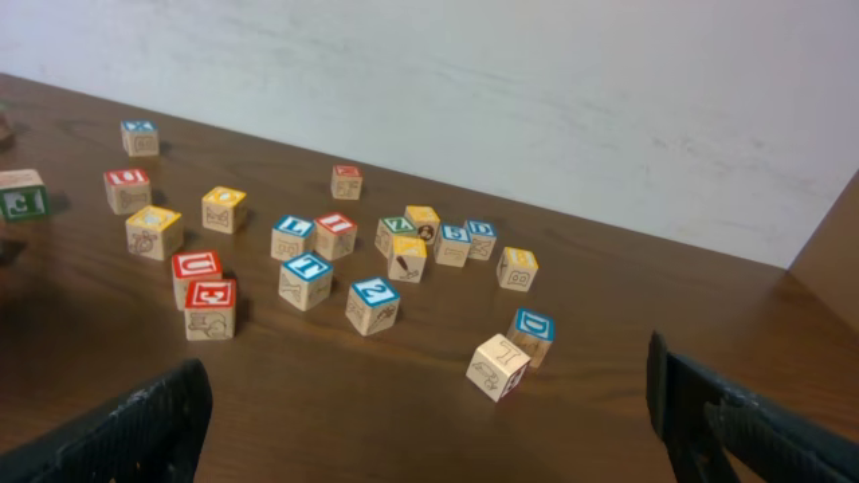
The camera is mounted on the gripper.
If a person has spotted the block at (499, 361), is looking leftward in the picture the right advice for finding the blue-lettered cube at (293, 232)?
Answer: yes
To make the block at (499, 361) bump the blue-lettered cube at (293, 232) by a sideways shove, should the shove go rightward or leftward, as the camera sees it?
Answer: leftward
